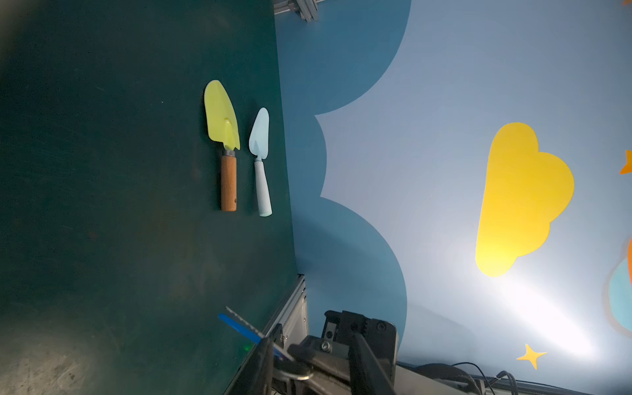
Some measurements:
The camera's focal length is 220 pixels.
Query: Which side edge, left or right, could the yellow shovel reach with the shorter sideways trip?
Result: left
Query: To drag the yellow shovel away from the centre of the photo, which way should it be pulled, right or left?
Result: left
